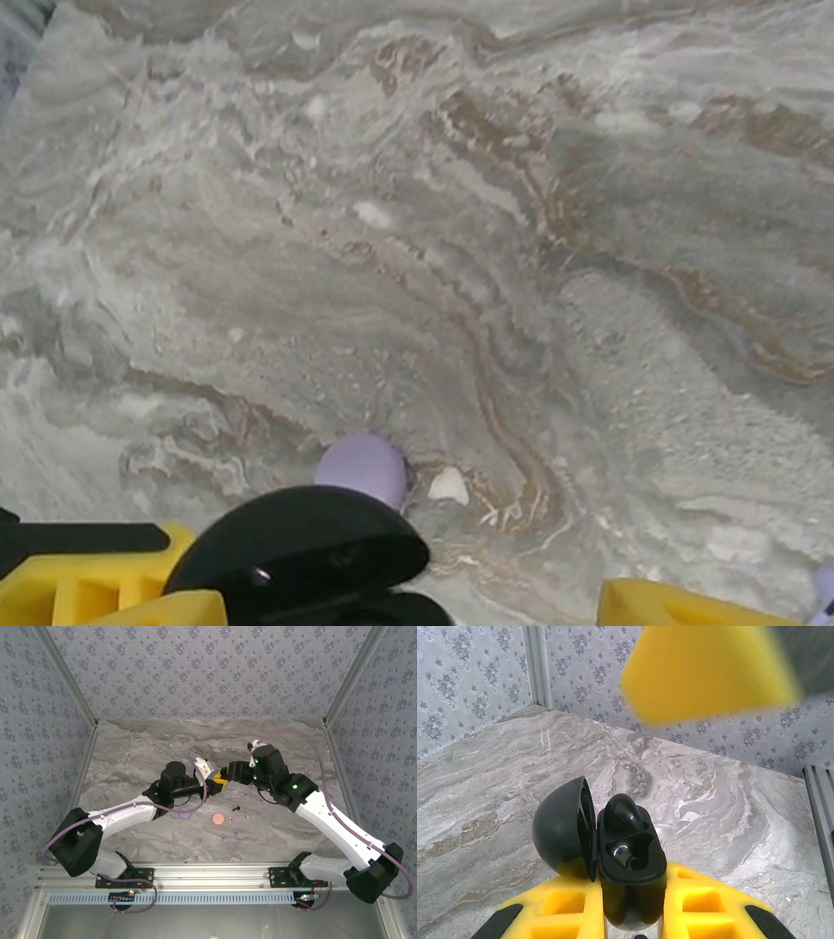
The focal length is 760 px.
Find the difference in distance from the camera, point [819, 329] versus the lilac earbud at [830, 590]. Give it in centimetres.
4.5 centimetres
Checking: how far is point [820, 24] from my camera right now? Give it in centimetres.
39.9 centimetres
What distance is point [43, 166] from the camera at? Give it in centimetres.
64.9 centimetres
How much extra distance from the camera does point [547, 512] have compared with point [107, 547]? Give it in centimetres.
21.1 centimetres
Which has the larger depth value, point [644, 465] or point [242, 607]?
Point [644, 465]
The lilac earbud at [830, 590] from point [107, 547], distance? Give it in centimetres.
27.3 centimetres
